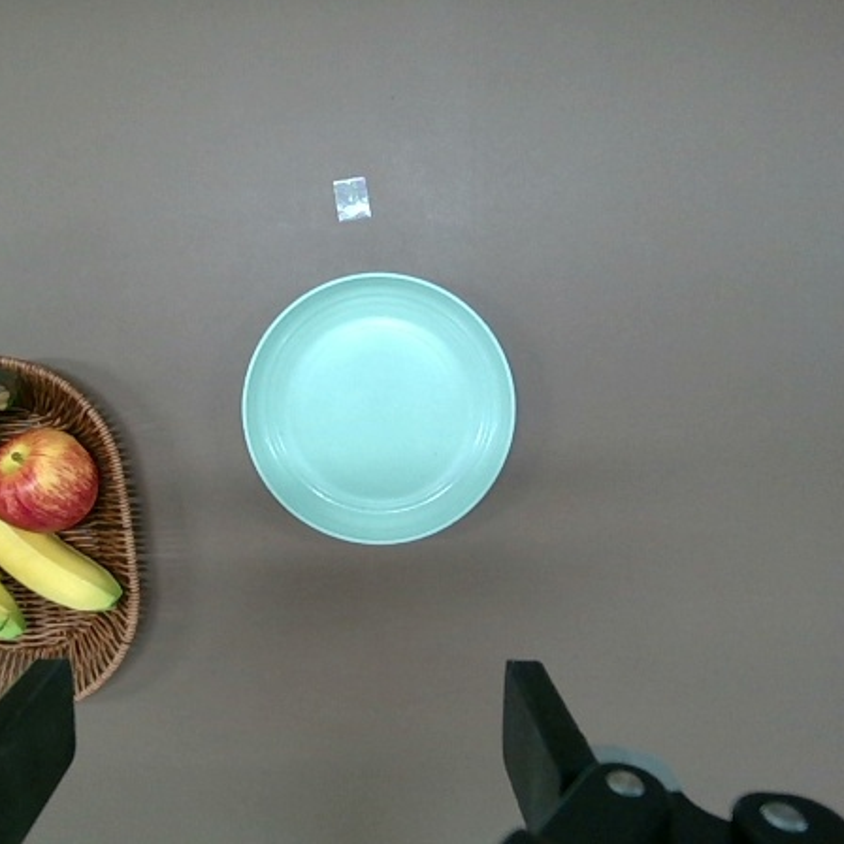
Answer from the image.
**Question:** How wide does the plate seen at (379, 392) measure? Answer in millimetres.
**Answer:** 197

